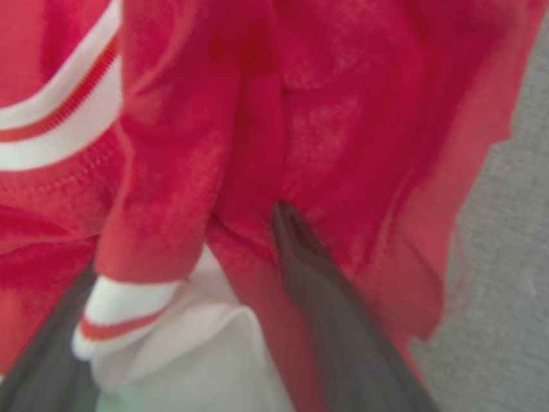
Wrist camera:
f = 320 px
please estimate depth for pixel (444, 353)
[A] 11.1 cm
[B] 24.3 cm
A
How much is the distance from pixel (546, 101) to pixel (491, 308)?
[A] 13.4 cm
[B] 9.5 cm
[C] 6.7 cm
C
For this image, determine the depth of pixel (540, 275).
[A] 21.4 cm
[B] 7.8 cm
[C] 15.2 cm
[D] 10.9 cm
D
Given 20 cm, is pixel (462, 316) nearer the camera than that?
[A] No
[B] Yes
B
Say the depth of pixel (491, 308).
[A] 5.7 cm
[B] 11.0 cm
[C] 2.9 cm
B
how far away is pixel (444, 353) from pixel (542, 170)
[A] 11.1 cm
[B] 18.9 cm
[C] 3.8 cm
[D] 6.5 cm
D
